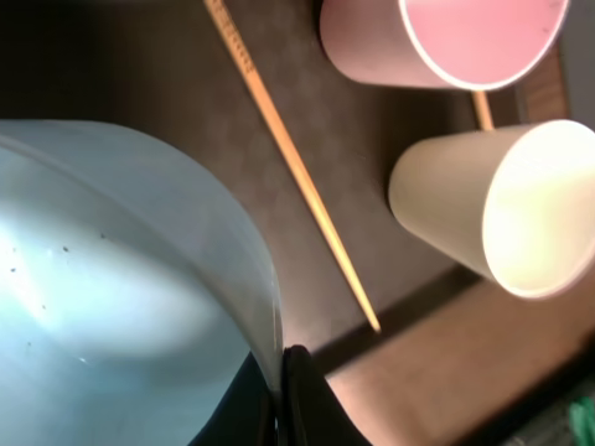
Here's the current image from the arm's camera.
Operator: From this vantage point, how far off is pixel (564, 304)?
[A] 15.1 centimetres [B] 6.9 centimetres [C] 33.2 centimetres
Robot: C
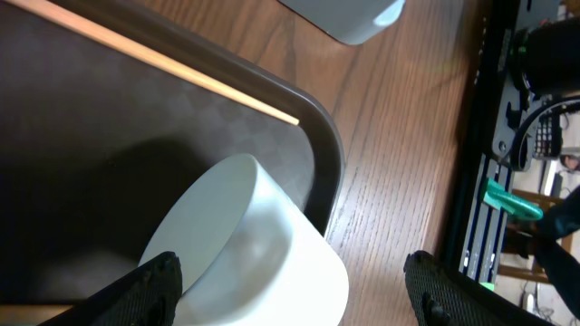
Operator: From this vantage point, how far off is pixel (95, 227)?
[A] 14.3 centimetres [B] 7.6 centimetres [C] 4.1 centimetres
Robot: A
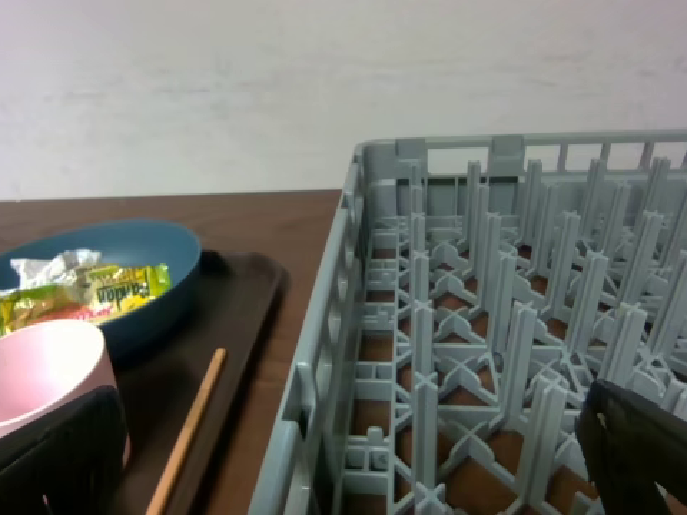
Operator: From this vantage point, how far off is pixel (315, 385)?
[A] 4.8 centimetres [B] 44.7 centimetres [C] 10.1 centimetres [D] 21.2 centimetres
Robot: D
